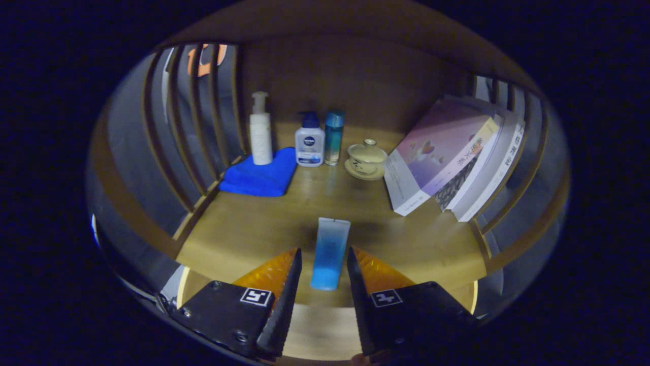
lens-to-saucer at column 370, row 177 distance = 12.4 inches
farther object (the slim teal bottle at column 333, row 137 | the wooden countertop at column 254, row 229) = the slim teal bottle
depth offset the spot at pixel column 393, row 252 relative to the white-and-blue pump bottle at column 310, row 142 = -4.4 inches
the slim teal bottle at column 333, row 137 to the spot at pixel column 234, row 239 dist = 11.0 inches
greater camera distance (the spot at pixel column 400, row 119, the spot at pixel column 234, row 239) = the spot at pixel column 400, row 119
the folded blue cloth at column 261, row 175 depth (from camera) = 11.3 inches
